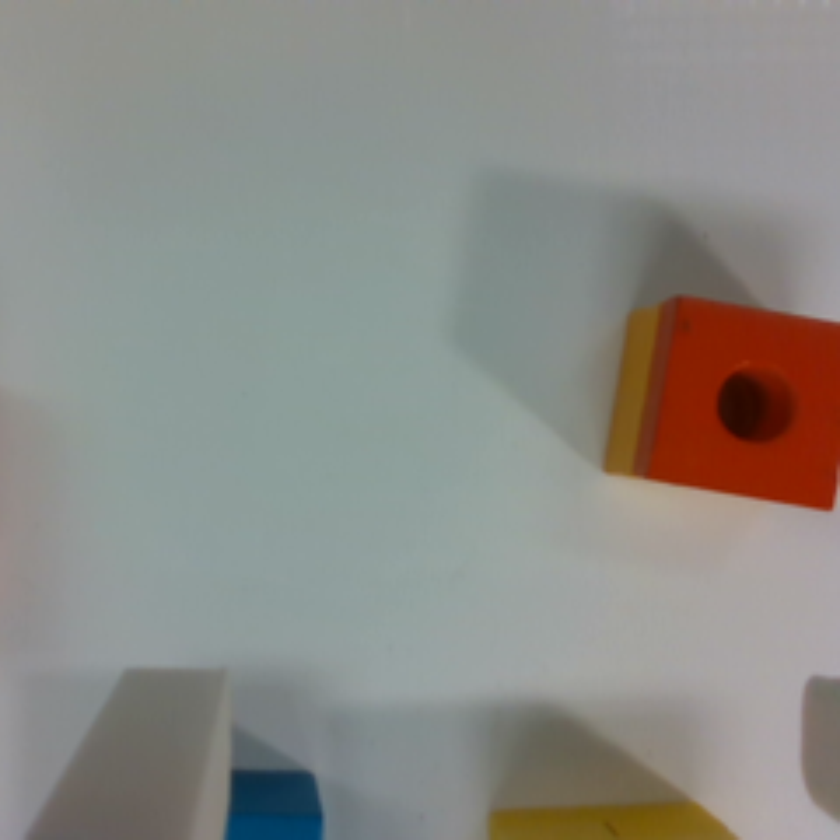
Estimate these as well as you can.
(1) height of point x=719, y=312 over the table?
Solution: 3.0 centimeters
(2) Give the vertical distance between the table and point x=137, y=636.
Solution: 0.0 centimeters
